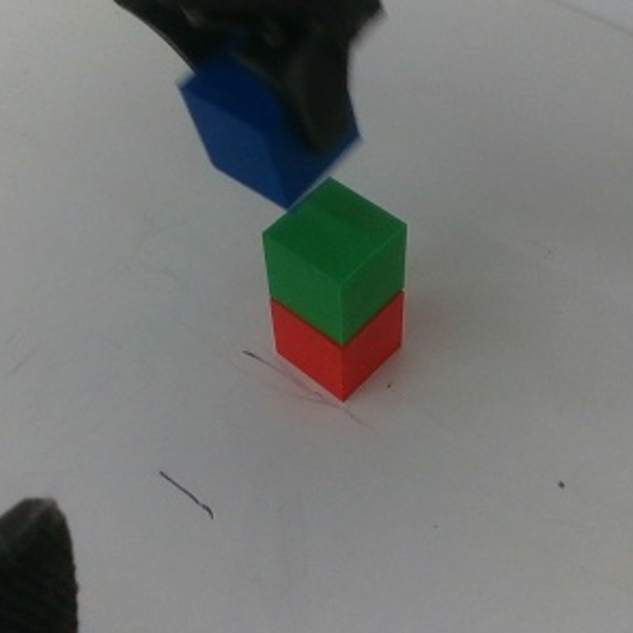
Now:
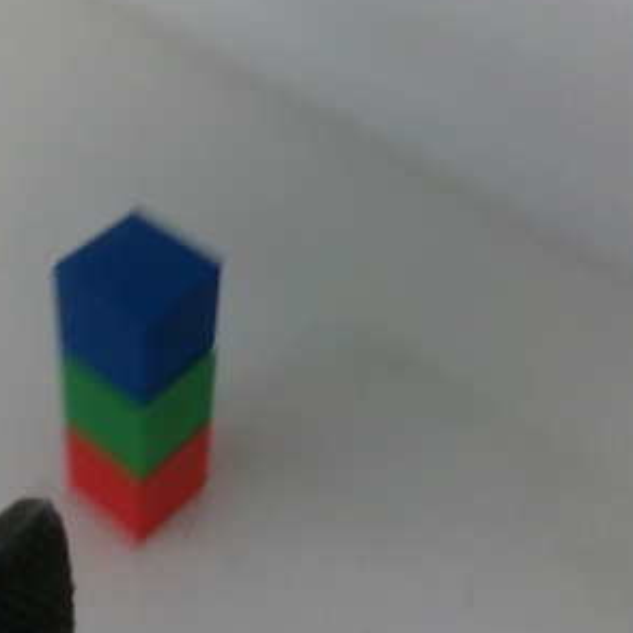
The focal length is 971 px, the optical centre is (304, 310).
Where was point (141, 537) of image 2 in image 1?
[344, 397]
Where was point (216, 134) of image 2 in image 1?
[388, 0]
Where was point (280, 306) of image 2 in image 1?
[463, 172]
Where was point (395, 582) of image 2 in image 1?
[588, 434]
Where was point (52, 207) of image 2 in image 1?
hidden
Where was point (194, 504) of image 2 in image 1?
[391, 366]
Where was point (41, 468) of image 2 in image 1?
[250, 337]
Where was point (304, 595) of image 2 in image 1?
[500, 447]
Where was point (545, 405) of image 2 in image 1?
out of view
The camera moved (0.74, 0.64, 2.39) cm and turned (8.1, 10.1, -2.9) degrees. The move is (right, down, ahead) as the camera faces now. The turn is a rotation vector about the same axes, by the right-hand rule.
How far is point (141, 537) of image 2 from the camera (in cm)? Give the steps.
Match in image 1: (344, 397)
Lens distortion: small
Without the rotation = (344, 397) rotated by (-8.1, -10.1, 2.9) degrees = (163, 537)
Shift in x = 163 - 141 = 22 px
Pixels from centre = 163 - 304 = -141 px
Depth = (focal length × move right - pixels from centre × move ahead) / shift = (971 × 0.74 - (-141) × 2.39) / 22 = (718.54 - (-336.99)) / 22 = 1055.53 / 22 = 48.0 cm
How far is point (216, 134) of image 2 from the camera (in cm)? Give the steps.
Match in image 1: (388, 0)
Lens distortion: small
Without the rotation = (388, 0) rotated by (-8.1, -10.1, 2.9) degrees = (228, 146)
Shift in x = 228 - 216 = 12 px
Pixels from centre = 228 - 304 = -76 px
Depth = (focal length × move right - pixels from centre × move ahead) / shift = (971 × 0.74 - (-76) × 2.39) / 12 = (718.54 - (-181.64)) / 12 = 900.18 / 12 = 75.0 cm
